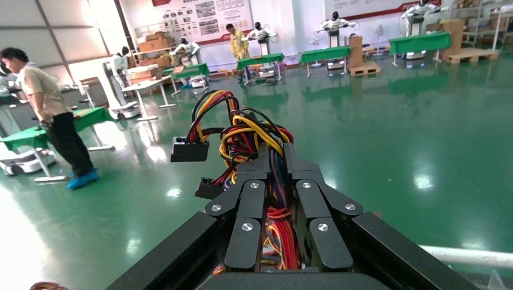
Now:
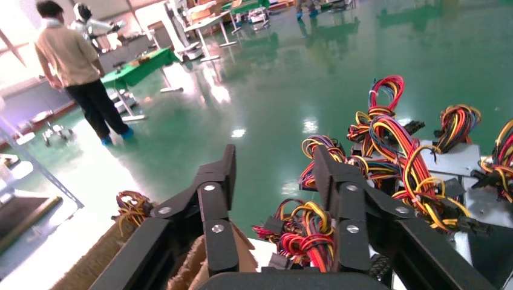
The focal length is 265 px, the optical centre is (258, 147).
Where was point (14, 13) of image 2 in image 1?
out of view
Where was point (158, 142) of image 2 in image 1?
[80, 207]
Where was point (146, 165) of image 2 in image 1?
[61, 235]
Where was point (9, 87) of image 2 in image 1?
out of view
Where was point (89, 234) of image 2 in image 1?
out of view
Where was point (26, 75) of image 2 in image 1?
out of view
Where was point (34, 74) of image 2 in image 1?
out of view
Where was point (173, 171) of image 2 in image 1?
[96, 241]
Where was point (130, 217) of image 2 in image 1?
out of view
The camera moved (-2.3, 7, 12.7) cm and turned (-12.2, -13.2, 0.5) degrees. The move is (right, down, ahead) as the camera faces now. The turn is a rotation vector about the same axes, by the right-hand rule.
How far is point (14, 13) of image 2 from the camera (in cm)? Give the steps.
Match in image 1: out of view, so can't triangulate
Depth ≈ 522.6 cm
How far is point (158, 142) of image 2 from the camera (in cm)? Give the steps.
Match in image 1: (80, 207)
Lens distortion: small
With the camera's turn undone = (80, 207) rotated by (12.2, 13.2, -0.5) degrees = (161, 147)
Parallax in y = 147 - 142 = 5 px, too small to triangulate
Depth ≈ 329.2 cm
